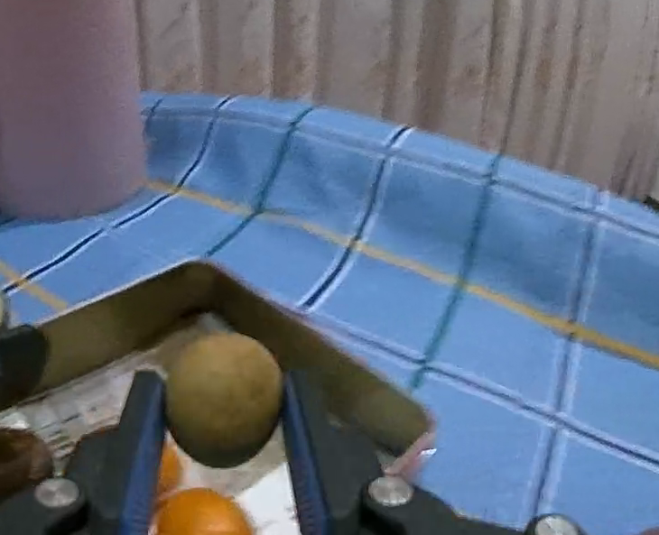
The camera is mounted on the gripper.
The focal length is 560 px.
In this picture, how far from the camera is the spot at pixel x=251, y=534? Round it.
The distance between the lens and the spot at pixel x=251, y=534 is 0.17 m.
Ranking the spot at pixel x=67, y=452 and the spot at pixel x=118, y=450 by distance from the camera, which comes out farther?
Looking at the spot at pixel x=67, y=452 and the spot at pixel x=118, y=450, the one further back is the spot at pixel x=67, y=452.
Judging by depth only, is the spot at pixel x=310, y=75 nearer to the viewer than the spot at pixel x=13, y=76?
nope
If you measured straight from the spot at pixel x=118, y=450 to the spot at pixel x=251, y=534 with a ruler, what would you get? Round it.
In the real scene, the spot at pixel x=118, y=450 and the spot at pixel x=251, y=534 are separated by 0.10 m, point to point.
